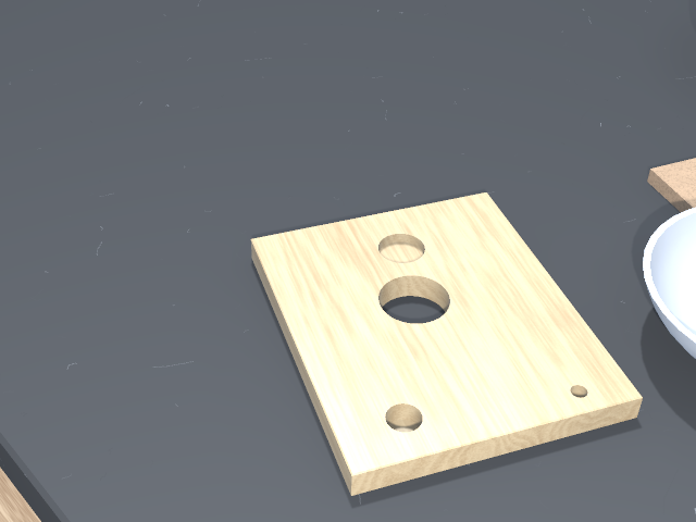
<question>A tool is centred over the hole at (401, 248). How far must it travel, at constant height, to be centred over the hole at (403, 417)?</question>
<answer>about 0.10 metres</answer>
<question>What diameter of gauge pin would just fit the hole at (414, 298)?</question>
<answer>about 0.03 metres</answer>
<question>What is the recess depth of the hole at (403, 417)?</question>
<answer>about 0.01 metres</answer>
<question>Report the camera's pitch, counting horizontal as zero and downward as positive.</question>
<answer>about 40 deg</answer>
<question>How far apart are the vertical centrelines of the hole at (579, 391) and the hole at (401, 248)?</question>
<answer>about 0.11 metres</answer>
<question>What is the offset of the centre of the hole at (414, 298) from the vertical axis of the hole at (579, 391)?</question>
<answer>about 0.08 metres</answer>
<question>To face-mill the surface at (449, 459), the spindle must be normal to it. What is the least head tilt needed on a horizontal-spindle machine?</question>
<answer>about 0 deg</answer>
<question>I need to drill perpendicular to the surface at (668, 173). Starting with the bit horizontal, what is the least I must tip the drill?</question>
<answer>about 89 deg</answer>
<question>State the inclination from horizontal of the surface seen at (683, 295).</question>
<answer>about 38 deg</answer>
